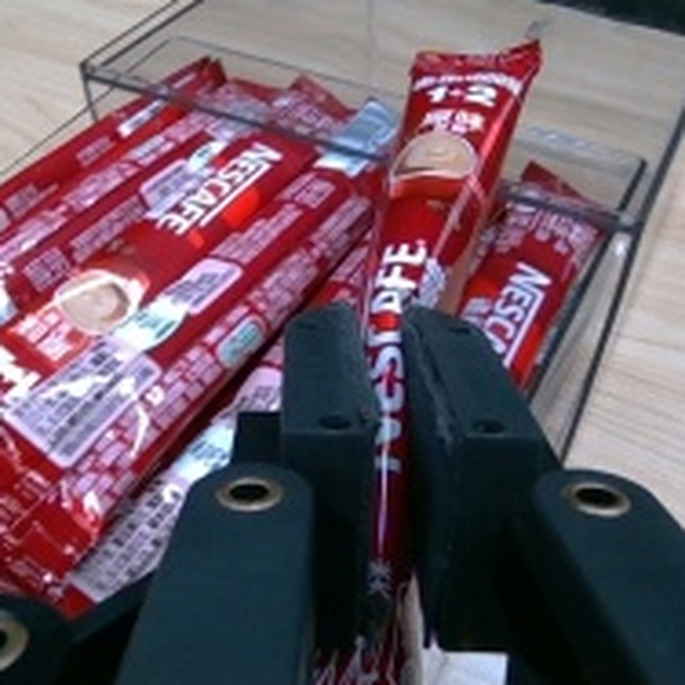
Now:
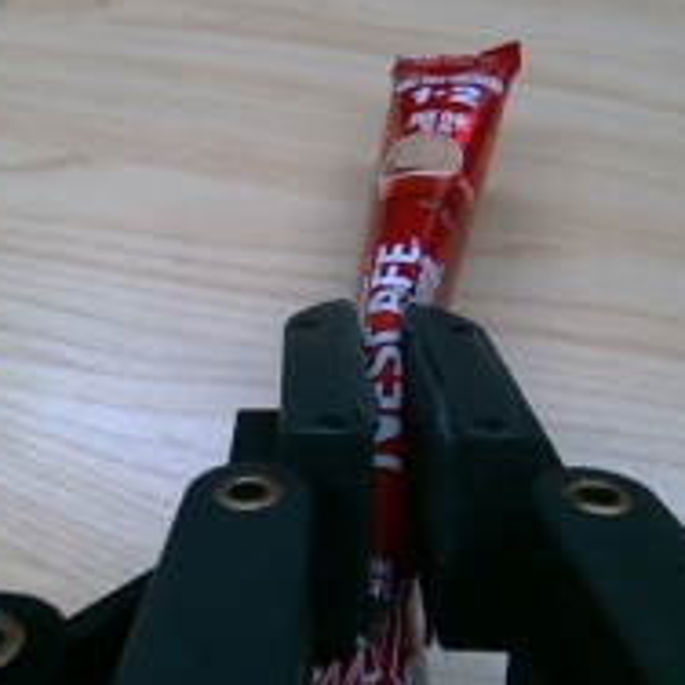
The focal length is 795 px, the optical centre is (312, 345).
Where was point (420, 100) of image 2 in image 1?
moved
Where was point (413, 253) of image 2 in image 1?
moved
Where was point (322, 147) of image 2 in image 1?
out of view
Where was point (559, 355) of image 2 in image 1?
out of view
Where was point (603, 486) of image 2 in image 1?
on the gripper
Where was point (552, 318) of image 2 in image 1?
out of view
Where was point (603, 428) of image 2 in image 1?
out of view
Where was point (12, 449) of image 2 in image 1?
out of view
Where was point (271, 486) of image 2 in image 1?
on the gripper
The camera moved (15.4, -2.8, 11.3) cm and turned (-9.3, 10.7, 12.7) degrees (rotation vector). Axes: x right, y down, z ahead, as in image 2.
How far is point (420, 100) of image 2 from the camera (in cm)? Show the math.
Match in image 1: it moved, so can't triangulate
Estimated depth ≈ 14.5 cm
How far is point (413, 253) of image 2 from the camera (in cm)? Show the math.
Match in image 1: it moved, so can't triangulate
Estimated depth ≈ 11.9 cm
